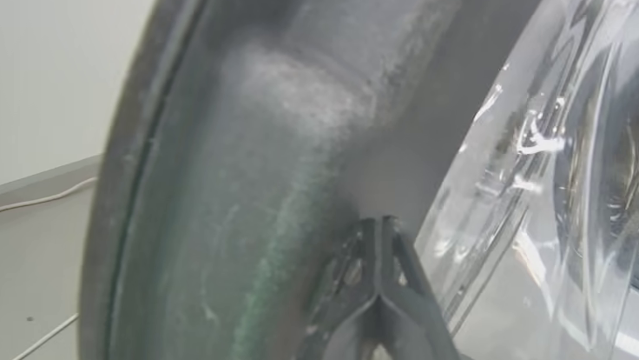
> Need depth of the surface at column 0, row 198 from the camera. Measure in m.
0.922 m
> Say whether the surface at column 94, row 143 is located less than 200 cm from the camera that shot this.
yes
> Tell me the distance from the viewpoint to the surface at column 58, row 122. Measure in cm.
88.7 cm
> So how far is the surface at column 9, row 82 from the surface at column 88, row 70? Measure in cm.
12.4 cm
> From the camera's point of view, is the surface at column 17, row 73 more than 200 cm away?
no
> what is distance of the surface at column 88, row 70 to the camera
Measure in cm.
87.0 cm
